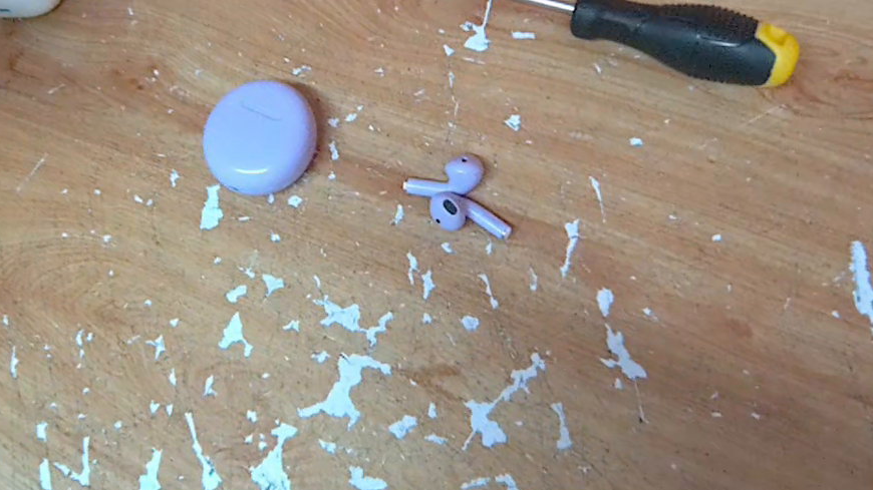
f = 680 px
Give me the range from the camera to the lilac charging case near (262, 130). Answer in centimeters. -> Approximately 28.6 cm
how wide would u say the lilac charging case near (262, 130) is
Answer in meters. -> Approximately 0.049 m
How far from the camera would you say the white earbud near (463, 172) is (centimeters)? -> Approximately 27.6 cm
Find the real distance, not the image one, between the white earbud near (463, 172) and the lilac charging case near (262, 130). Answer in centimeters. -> Approximately 8.6 cm
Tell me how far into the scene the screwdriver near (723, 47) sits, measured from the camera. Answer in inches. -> Approximately 10.5 in
